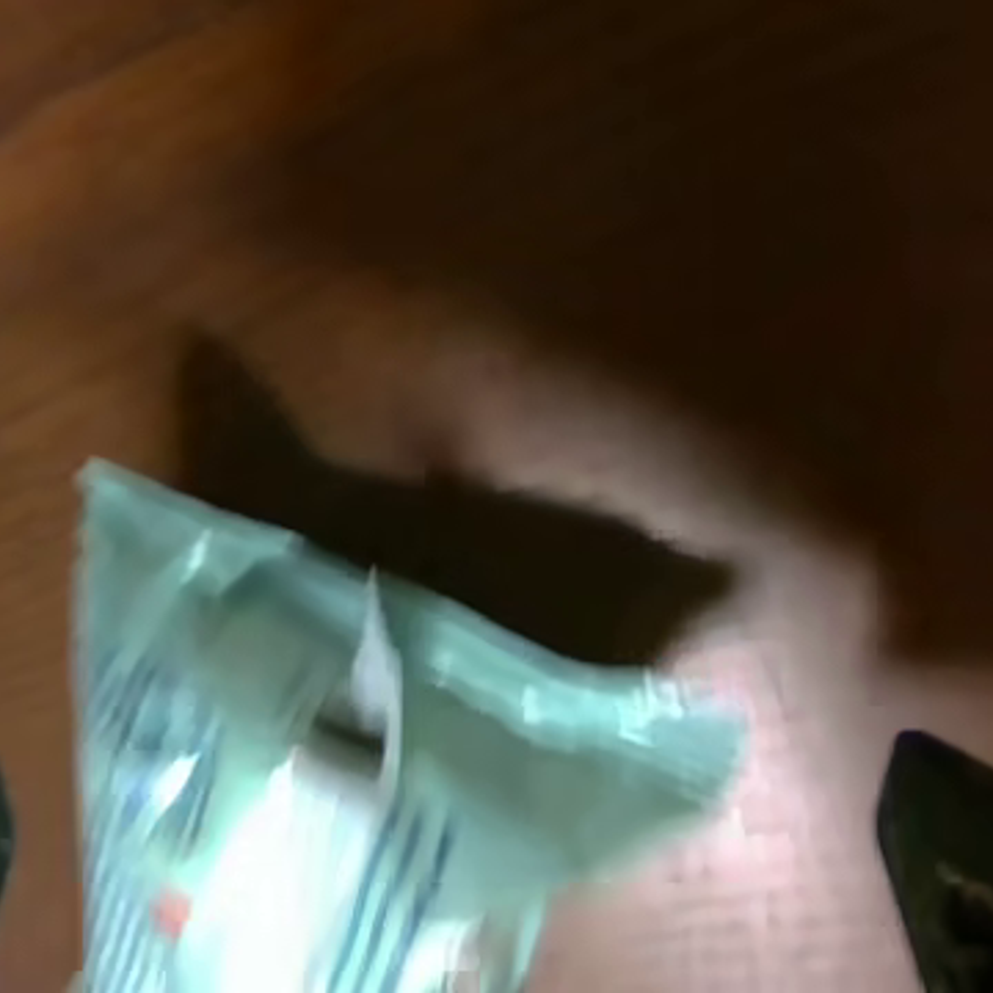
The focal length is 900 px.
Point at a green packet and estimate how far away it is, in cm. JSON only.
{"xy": [365, 770], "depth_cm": 10.3}
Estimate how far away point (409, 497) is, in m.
0.121
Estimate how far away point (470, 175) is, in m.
0.106
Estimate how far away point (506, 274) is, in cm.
10.8
